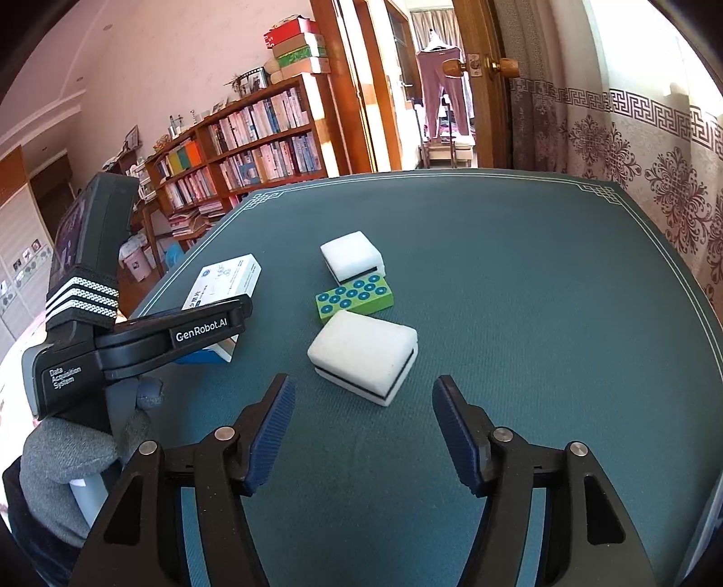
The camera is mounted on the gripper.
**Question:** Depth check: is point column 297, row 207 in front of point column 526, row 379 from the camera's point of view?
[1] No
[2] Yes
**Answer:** [1]

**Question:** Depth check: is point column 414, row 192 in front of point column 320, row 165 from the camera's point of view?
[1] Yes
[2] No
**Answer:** [1]

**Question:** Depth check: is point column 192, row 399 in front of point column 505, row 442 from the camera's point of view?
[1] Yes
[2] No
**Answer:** [2]

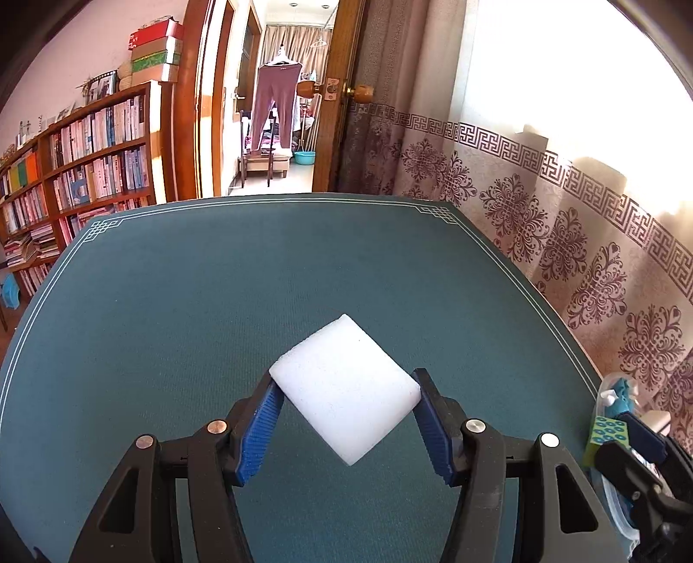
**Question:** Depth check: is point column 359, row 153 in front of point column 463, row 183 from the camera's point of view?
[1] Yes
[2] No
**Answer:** [2]

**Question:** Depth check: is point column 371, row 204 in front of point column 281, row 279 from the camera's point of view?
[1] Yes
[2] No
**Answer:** [2]

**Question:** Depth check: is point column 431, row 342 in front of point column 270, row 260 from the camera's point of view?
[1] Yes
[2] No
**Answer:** [1]

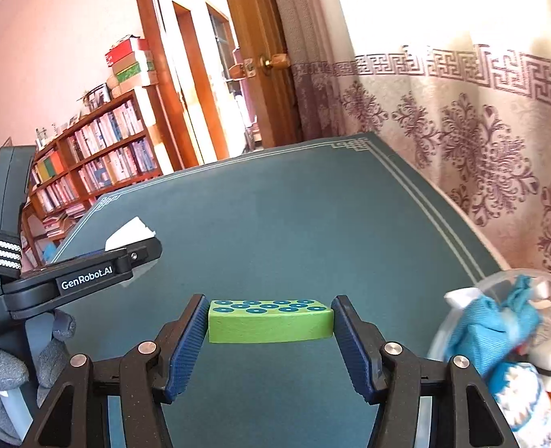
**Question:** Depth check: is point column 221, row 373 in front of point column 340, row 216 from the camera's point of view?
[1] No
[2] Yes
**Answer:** [2]

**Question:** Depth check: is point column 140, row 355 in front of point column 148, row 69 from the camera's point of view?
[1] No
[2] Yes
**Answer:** [2]

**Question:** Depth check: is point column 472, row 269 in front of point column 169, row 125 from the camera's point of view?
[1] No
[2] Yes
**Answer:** [2]

